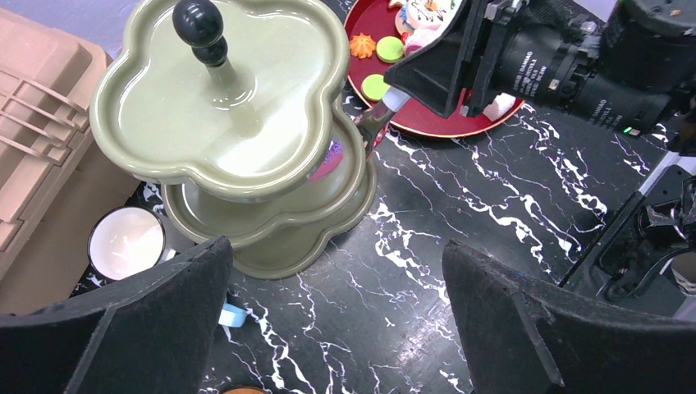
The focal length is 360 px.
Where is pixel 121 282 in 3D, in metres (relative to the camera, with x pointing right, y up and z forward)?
(-0.059, -0.022, 0.094)

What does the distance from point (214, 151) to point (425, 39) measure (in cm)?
37.1

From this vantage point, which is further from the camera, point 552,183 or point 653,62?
point 552,183

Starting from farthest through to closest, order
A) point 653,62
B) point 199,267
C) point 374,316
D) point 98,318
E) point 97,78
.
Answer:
1. point 374,316
2. point 97,78
3. point 653,62
4. point 199,267
5. point 98,318

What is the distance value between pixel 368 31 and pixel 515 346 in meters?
0.575

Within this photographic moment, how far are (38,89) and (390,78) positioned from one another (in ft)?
1.047

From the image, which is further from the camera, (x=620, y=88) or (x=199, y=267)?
(x=620, y=88)

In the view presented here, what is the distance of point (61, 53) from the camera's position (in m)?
0.326

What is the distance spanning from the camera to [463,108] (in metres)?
0.295

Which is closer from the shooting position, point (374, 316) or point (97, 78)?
point (97, 78)

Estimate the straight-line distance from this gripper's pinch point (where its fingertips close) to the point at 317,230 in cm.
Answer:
33.8

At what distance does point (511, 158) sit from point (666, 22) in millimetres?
368

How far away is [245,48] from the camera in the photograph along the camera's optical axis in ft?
0.943

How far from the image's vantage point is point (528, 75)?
9.90 inches

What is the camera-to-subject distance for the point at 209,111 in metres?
0.272

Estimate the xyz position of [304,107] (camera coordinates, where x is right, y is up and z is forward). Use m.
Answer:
(-0.028, 0.072, 0.272)

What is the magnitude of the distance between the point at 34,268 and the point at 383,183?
1.414 feet

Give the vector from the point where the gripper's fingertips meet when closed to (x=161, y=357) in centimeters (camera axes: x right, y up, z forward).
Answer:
(-4.4, -2.3, -5.8)

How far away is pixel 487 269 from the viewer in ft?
0.341

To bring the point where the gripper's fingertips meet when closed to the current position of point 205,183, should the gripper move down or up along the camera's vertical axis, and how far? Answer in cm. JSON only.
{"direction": "up", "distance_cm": 2.9}

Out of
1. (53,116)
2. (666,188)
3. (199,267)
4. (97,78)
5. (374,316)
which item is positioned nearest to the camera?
(199,267)

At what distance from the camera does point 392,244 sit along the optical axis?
49.2cm

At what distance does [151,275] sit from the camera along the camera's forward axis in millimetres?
98

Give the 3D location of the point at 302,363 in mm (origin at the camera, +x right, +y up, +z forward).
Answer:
(-50, -210, 456)

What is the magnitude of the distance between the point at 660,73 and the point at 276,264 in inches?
16.47

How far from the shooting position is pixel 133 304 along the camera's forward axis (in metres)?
0.079

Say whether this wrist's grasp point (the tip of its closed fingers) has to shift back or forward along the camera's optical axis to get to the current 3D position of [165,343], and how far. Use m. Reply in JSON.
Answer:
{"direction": "back", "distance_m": 0.056}
